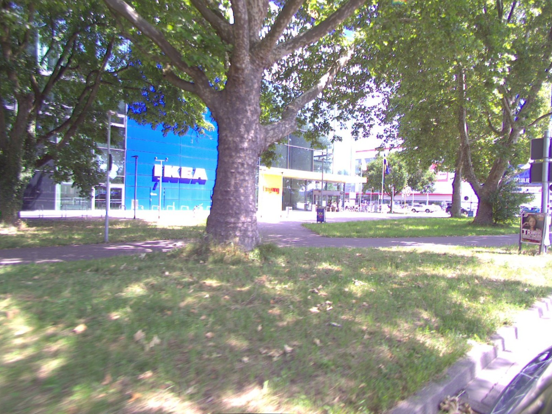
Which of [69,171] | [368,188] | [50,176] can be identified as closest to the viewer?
[69,171]

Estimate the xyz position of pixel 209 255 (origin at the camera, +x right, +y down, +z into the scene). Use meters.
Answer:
(-1.33, 0.94, 6.79)

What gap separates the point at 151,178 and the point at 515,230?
88.9ft

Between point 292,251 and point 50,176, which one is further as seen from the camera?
point 50,176

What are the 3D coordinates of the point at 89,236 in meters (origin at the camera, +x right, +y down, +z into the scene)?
(-7.19, 1.10, 12.80)

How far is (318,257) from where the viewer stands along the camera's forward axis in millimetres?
7707

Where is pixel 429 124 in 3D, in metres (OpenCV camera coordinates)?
(9.18, -4.82, 21.21)

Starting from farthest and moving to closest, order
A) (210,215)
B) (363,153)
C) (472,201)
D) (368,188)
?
(368,188) → (363,153) → (472,201) → (210,215)

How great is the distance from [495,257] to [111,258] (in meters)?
8.85

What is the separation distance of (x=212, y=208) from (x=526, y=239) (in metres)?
9.19

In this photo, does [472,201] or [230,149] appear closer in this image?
[230,149]

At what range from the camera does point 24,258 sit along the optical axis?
8041mm

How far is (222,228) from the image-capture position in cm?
735

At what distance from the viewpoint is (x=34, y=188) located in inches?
975

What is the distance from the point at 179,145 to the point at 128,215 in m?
10.7

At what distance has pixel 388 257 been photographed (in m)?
7.98

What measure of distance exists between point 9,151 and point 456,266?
17.7 meters

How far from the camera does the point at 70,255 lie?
8488mm

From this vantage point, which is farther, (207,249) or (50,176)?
(50,176)

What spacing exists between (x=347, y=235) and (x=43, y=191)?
2326cm

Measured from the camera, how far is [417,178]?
200 ft

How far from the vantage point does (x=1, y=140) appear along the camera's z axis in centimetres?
1508

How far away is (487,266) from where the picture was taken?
7471 millimetres
